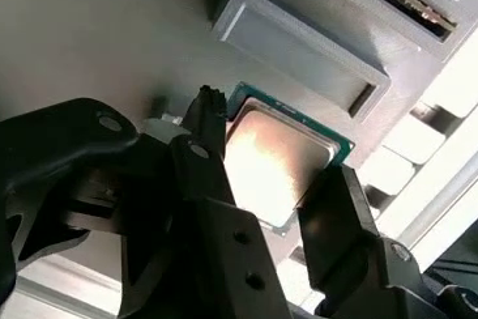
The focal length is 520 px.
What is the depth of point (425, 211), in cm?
21.5
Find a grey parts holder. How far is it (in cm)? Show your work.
Pixel: (259, 26)
Endpoints: (223, 6), (379, 99)
Span in pixels = sqrt((379 - 223)^2 + (99 - 6)^2) = 182 px
Actual span ≈ 5.8 cm
Distance from the camera = focal length * actual span / span in pixels = 520 * 5.8 / 182 = 16.6 cm
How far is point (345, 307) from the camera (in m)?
0.118
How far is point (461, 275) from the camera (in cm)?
121.8
